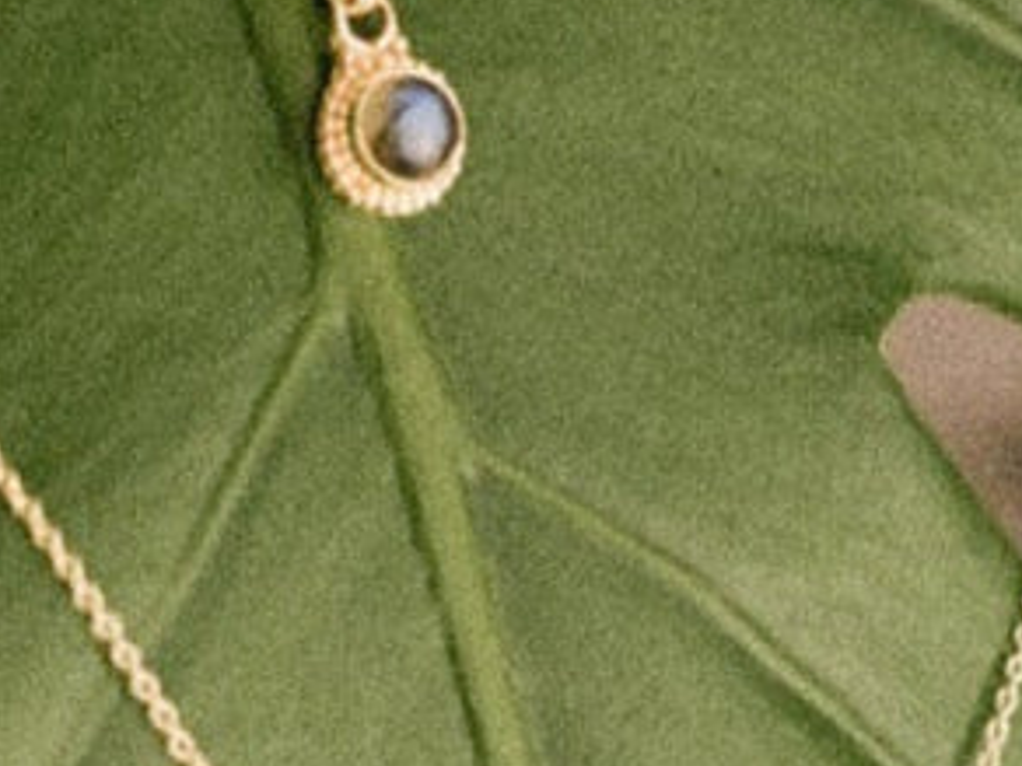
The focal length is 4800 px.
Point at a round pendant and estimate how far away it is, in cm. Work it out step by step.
Position in the image: (390, 131)
Endpoints: (372, 43), (407, 215)
Size in the image = sqrt((407 - 372)**2 + (215 - 43)**2) = 176 px
Real size ~ 1.0 cm
Depth = focal length * real size / size in the image = 4800 * 1.0 / 176 = 27.3 cm
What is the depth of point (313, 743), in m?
0.277
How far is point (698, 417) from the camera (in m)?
0.282
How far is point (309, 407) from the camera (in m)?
0.277
